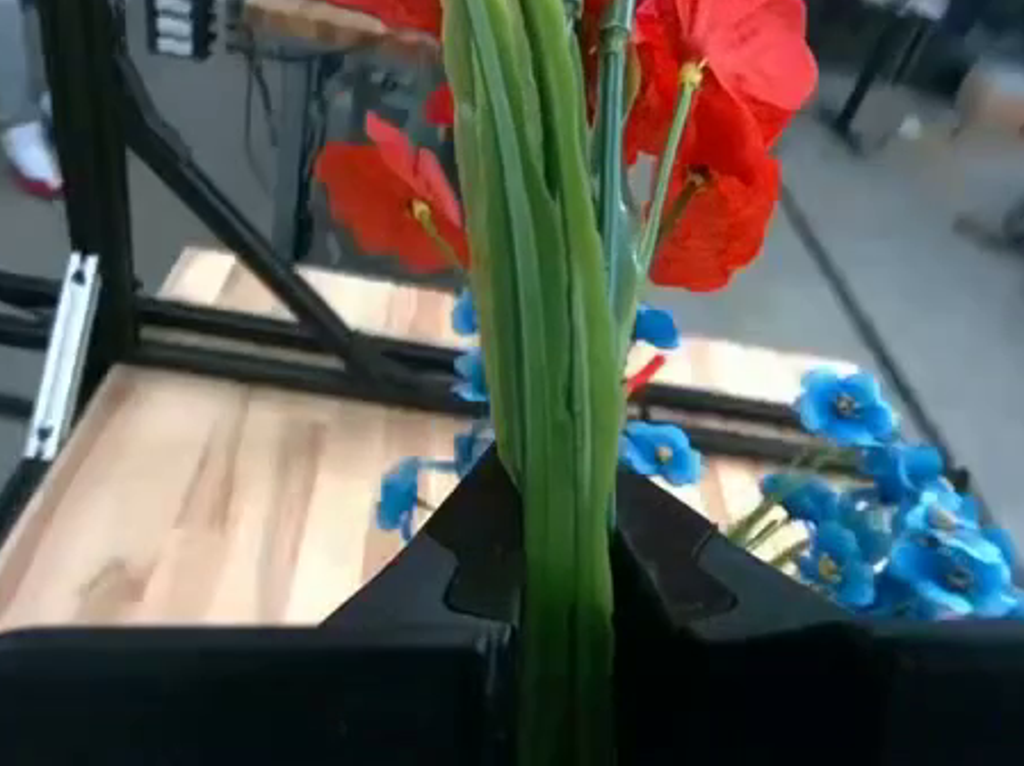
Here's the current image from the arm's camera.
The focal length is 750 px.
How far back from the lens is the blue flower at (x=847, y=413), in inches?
The camera is 10.7 in from the blue flower at (x=847, y=413).

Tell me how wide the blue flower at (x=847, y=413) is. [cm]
3.2 cm

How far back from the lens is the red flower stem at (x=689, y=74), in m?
Somewhere near 0.101 m.

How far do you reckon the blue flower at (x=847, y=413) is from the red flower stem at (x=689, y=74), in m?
Just about 0.209 m.

